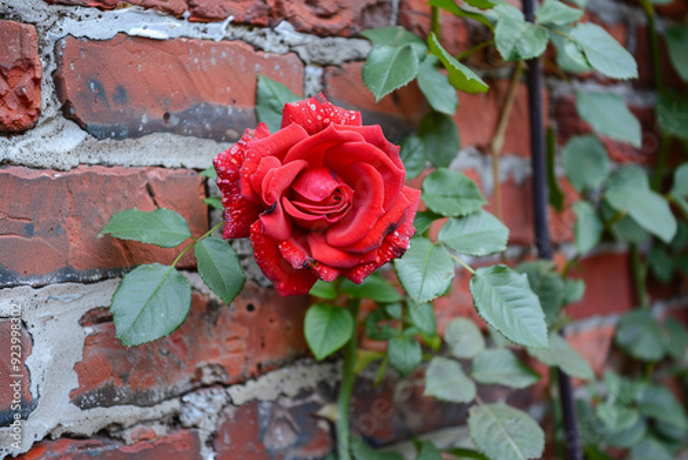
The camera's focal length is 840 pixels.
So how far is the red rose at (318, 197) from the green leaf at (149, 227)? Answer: Around 11 cm.
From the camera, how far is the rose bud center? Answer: I'd estimate 46 cm.
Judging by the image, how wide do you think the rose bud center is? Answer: My estimate is 4 cm.
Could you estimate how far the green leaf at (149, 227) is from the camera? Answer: Roughly 50 cm from the viewpoint.
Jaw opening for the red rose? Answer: Close to 11 cm.
